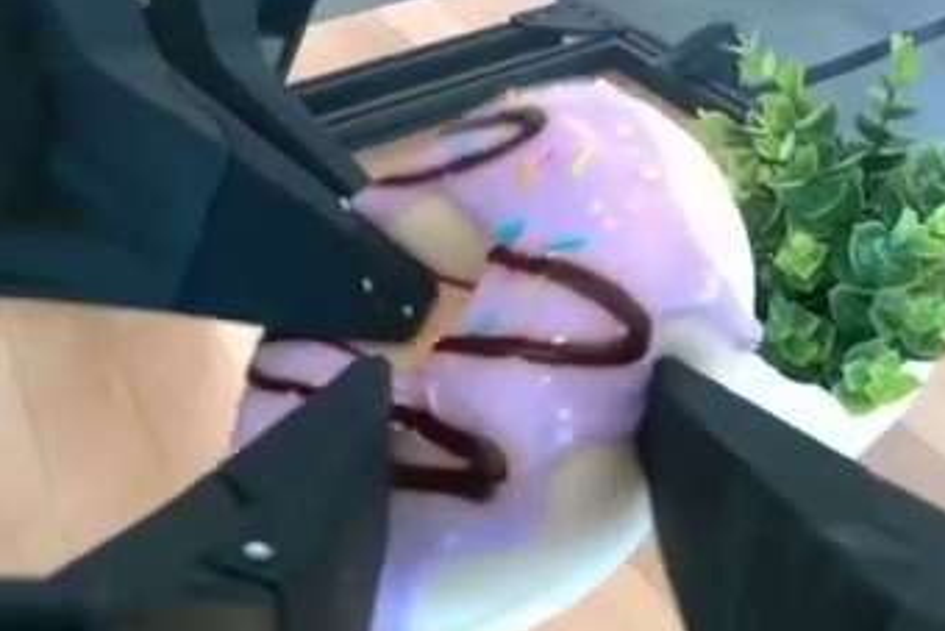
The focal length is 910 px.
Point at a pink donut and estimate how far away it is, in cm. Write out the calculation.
Position in the image: (585, 184)
Opposite edges: (550, 88), (570, 602)
Span in the image = sqrt((570 - 550)^2 + (602 - 88)^2) = 514 px
Physical span ≈ 6.9 cm
Distance = focal length * physical span / span in the image = 910 * 6.9 / 514 = 12.2 cm
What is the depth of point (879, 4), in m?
2.857
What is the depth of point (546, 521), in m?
0.107
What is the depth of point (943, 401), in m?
0.397
